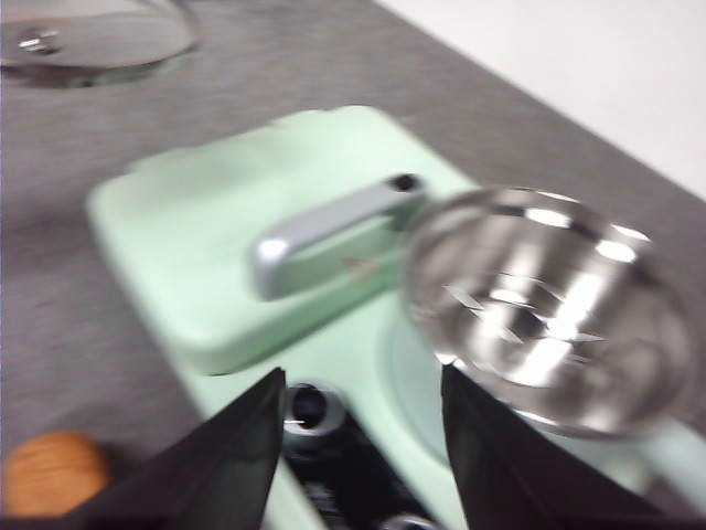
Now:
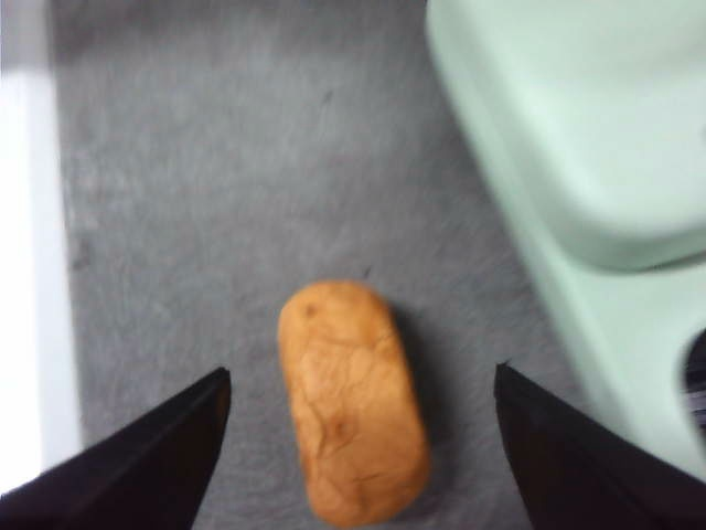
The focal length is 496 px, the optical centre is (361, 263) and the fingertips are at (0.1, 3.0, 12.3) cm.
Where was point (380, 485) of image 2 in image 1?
out of view
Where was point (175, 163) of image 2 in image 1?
out of view
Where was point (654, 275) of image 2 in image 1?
[243, 375]
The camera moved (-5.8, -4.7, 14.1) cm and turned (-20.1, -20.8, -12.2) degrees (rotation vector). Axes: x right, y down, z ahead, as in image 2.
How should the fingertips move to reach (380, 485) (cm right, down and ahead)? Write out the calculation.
In image 1: out of view, so can't triangulate
Depth by eye ≈ 16.1 cm
Right of the camera = (x - centre x) × depth / focal length = (380 - 361) × 16.1 / 496 = 0.6 cm
Down from the camera = (y - centre y) × depth / focal length = (485 - 263) × 16.1 / 496 = 7.2 cm
From the fingertips = (right, down, depth) - fingertips = (0.6, 7.2, 16.1) - (0.1, 3.0, 12.3) = (0.5, 4.2, 3.8) cm
If I closed now, would that point be between the fingertips? no
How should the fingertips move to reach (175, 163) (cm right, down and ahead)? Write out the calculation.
In image 1: out of view, so can't triangulate
Depth by eye ≈ 26.8 cm
Right of the camera = (x - centre x) × depth / focal length = (175 - 361) × 26.8 / 496 = -10.1 cm
Down from the camera = (y - centre y) × depth / focal length = (163 - 263) × 26.8 / 496 = -5.4 cm
From the fingertips = (right, down, depth) - fingertips = (-10.1, -5.4, 26.8) - (0.1, 3.0, 12.3) = (-10.2, -8.4, 14.5) cm
If I closed now, would that point be between the fingertips? no
